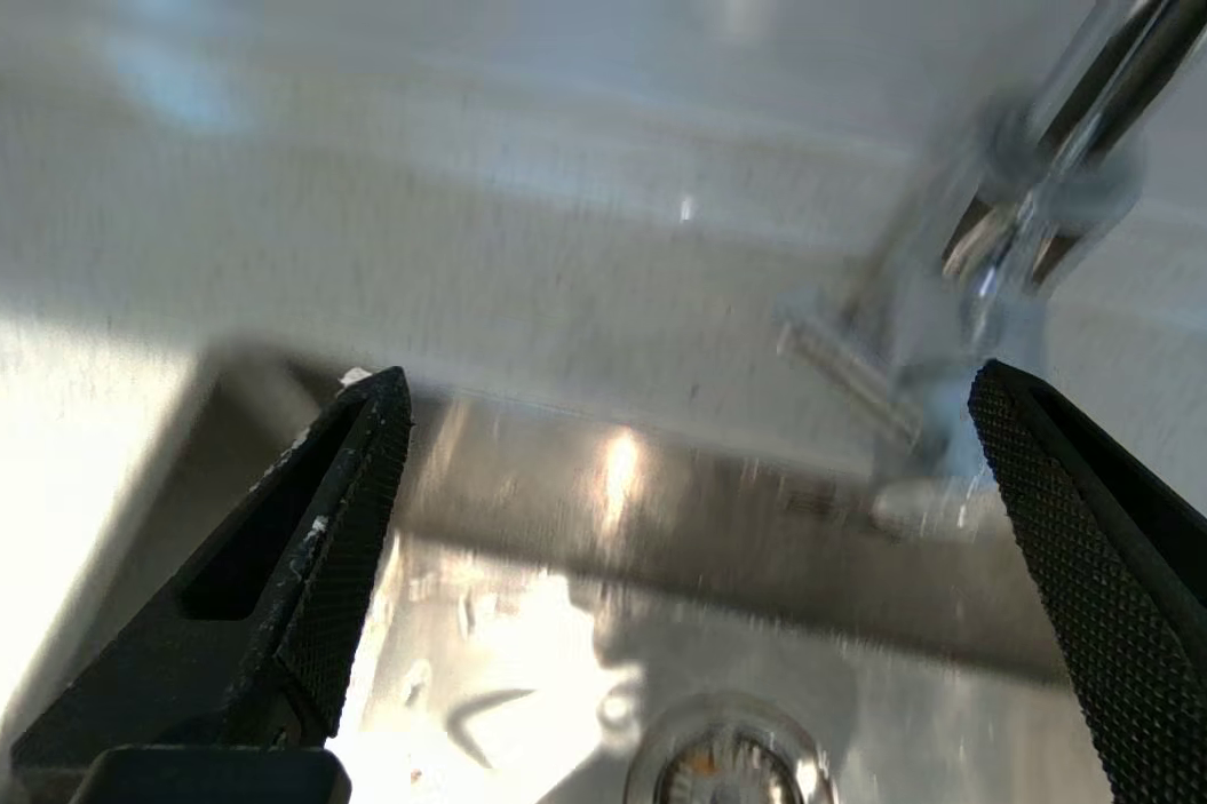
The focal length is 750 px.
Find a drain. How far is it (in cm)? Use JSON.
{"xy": [729, 762], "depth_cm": 44.8}
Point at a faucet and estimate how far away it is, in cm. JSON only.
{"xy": [1029, 192], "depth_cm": 20.0}
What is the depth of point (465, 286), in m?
0.33
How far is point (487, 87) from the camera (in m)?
0.31
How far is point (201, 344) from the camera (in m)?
0.31
